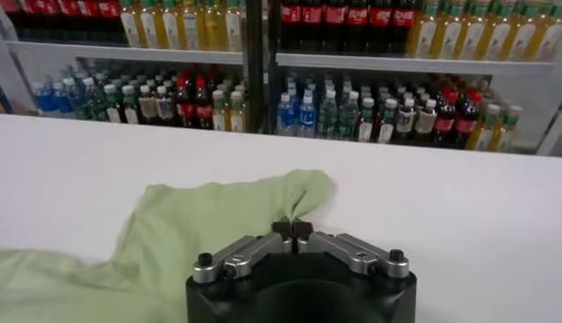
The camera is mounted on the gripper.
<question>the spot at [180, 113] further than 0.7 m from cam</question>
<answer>Yes.</answer>
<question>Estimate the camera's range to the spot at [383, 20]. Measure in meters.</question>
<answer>Close to 0.924 m.</answer>
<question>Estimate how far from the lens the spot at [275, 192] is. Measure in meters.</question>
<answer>The depth is 0.271 m.</answer>
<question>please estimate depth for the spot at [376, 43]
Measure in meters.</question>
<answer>It's about 0.962 m away.</answer>
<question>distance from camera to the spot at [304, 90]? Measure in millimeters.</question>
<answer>1114 mm from the camera.</answer>
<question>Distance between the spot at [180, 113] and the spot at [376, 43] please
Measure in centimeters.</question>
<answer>Straight line: 75.7 cm.</answer>
